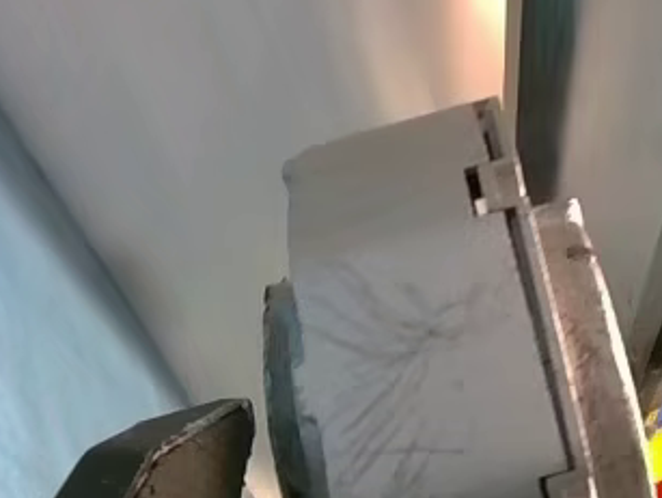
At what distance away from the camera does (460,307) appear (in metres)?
0.093

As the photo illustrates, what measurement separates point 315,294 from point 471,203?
0.021 metres

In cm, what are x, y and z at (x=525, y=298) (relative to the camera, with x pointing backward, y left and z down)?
(-9.2, -2.1, 0.5)

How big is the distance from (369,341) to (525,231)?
0.022 meters

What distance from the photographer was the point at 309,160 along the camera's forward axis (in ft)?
0.392

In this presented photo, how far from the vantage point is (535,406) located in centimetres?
8.7

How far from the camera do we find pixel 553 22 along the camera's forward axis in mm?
742

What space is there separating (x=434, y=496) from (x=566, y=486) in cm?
1.4

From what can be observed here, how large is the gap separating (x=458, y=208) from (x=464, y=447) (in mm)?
29

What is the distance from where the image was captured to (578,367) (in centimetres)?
9.2

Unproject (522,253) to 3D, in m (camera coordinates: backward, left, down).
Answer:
(-0.095, -0.022, 0.000)

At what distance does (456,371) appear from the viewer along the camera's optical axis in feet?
0.296

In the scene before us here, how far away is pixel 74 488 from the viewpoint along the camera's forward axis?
0.076 metres

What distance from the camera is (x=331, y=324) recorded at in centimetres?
9.7

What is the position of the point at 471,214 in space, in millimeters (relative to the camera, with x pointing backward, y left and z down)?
(-99, -16, -4)

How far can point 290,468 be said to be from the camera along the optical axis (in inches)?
3.86
